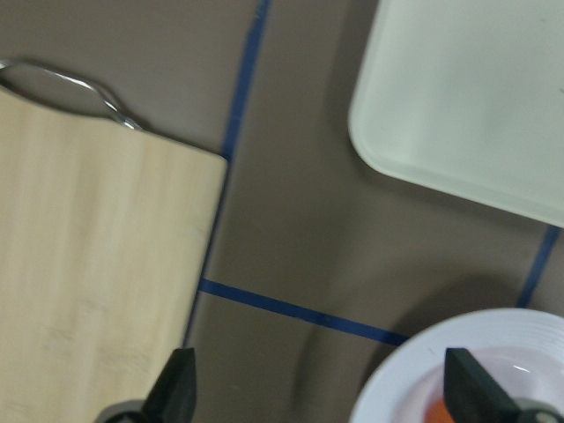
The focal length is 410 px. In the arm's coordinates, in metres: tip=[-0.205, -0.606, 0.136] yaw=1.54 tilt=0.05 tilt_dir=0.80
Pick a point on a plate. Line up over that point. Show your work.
Plate: pixel (517, 343)
Going straight down, the gripper lands at: (295, 264)
Offset right in the picture ≈ 0.151 m
Offset up in the picture ≈ -0.053 m
Picture right, in the arm's axes = (cos(yaw), sin(yaw)) = (cos(1.54), sin(1.54)) = (0.031, 1.000)
Picture up, in the arm's axes = (-sin(yaw), cos(yaw)) = (-1.000, 0.031)
Move = offset right * picture right + offset up * picture up = 0.151 * (0.031, 1.000) + (-0.053) * (-1.000, 0.031) = (0.058, 0.149) m
Goal = tip + move = (-0.205, -0.606) + (0.058, 0.149) = (-0.147, -0.457) m
Distance to move = sqrt(0.058^2 + 0.149^2) = 0.160 m
Lined up already (within 0.02 m)? 0.160 >= 0.02, so no
